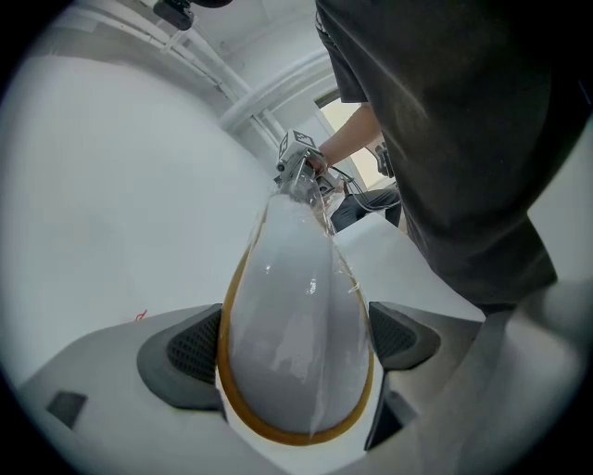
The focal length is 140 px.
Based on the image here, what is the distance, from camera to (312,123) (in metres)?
1.69

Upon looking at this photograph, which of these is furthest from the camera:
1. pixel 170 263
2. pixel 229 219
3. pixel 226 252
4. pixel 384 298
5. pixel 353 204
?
pixel 353 204

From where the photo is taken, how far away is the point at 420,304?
0.616 ft

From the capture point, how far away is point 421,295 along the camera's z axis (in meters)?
0.20

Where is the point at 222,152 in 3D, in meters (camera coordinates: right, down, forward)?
(-0.661, -0.750, 1.039)

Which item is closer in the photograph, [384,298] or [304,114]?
[384,298]

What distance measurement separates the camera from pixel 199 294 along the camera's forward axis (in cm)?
37.1

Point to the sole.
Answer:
(292, 344)

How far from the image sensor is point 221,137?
1188mm

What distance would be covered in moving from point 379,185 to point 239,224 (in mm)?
2290

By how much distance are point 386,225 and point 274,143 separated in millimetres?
1867

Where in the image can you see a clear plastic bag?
(342, 272)

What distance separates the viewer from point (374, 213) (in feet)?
1.62

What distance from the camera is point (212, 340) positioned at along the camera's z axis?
0.242ft

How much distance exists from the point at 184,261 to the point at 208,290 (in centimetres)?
12.5

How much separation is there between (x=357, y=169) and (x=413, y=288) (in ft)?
7.03

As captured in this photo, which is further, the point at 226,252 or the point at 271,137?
the point at 271,137

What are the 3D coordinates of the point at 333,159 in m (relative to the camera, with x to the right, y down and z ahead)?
(0.082, -0.180, 0.292)

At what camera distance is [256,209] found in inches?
41.49
